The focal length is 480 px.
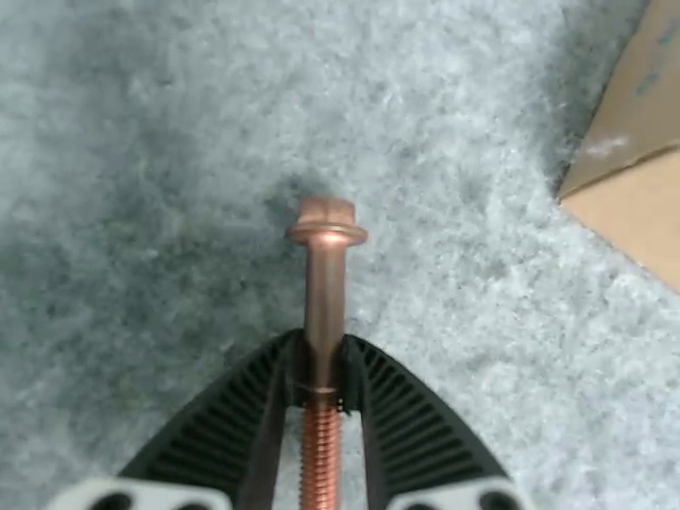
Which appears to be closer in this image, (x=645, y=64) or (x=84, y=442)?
(x=84, y=442)

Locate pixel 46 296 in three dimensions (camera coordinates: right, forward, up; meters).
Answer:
(-0.074, 0.117, -0.010)

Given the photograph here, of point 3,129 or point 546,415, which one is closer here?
point 3,129

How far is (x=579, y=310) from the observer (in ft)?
0.509

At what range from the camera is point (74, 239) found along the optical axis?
0.397 ft

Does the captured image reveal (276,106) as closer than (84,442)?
No

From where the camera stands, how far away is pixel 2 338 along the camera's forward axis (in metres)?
0.113

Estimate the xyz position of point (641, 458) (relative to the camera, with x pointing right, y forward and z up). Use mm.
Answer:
(90, 150, -63)

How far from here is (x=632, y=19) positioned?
0.623 ft

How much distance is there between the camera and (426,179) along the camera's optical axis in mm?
150

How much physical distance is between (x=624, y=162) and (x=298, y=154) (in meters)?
0.092

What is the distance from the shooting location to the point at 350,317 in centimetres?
13.5

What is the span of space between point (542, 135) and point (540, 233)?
1.39 inches

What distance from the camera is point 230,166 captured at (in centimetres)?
13.4

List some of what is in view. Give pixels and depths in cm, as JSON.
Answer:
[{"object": "copper bolt", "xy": [326, 267], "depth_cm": 11.5}, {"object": "box", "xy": [638, 181], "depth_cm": 13.3}]

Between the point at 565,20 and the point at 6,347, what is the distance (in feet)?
0.675

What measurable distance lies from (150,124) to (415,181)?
7.8 centimetres

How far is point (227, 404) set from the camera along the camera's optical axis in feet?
0.309
